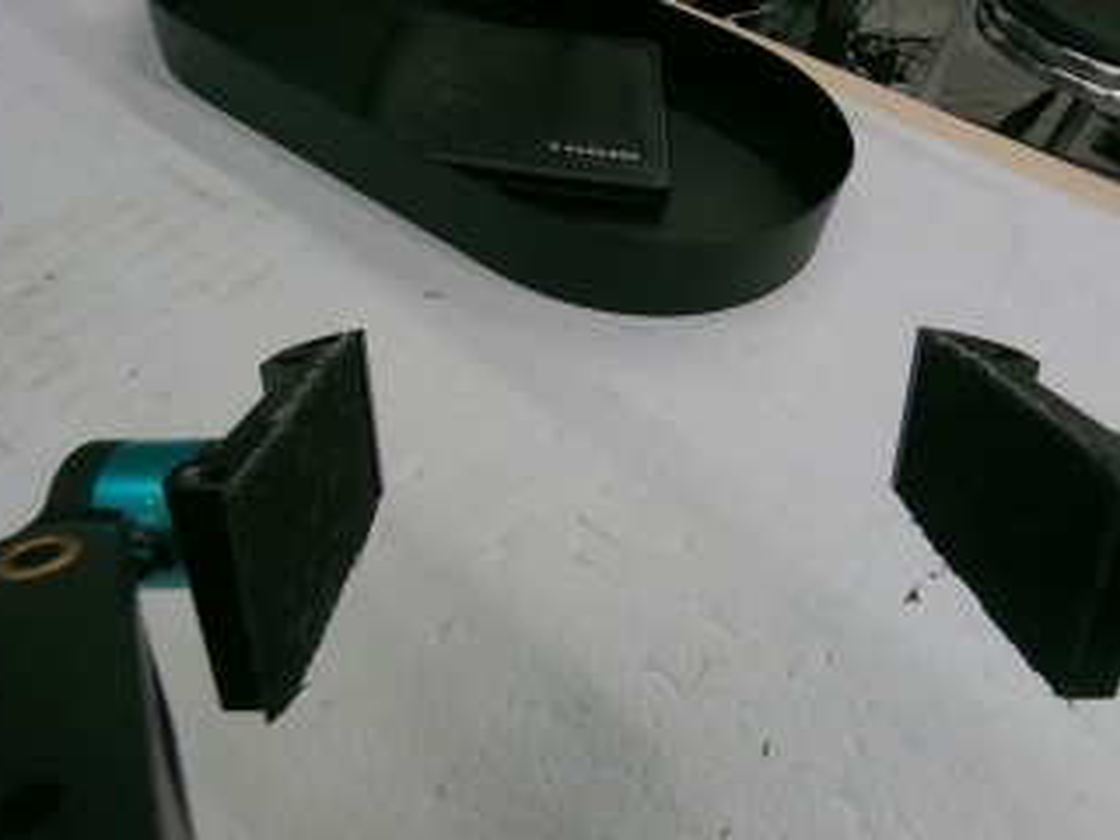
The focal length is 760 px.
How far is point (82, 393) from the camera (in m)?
0.195
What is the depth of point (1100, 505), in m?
0.075
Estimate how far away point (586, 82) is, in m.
0.294
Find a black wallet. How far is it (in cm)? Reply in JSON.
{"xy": [526, 110], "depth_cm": 27.9}
